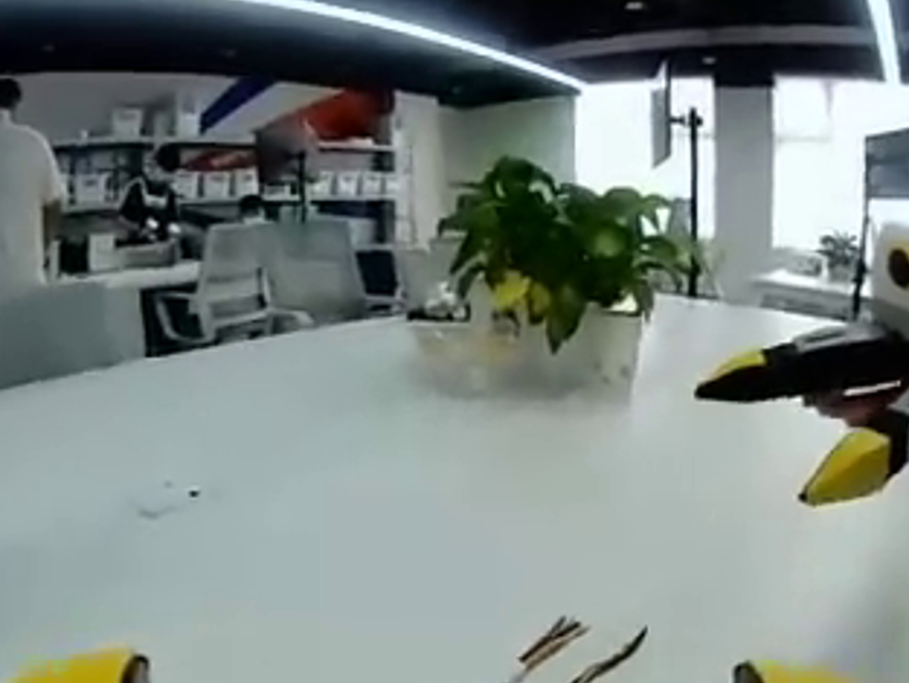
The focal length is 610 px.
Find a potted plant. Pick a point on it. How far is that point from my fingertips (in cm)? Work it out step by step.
Where the fingertips would meet: at (438, 619), depth: about 12.4 cm
Potted plant: at (570, 257), depth: about 80.7 cm
Forward = object depth - fingertip depth = 80.7 - 12.4 = 68.3 cm
Right of the fingertips: about 16.5 cm
Down from the fingertips: about -22.0 cm
Distance = sqrt(forward^2 + right^2 + down^2) = sqrt(68.3^2 + 16.5^2 + (-22.0)^2) = 73.6 cm
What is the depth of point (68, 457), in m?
0.597
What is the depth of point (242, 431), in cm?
70.0
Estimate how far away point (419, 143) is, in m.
6.659
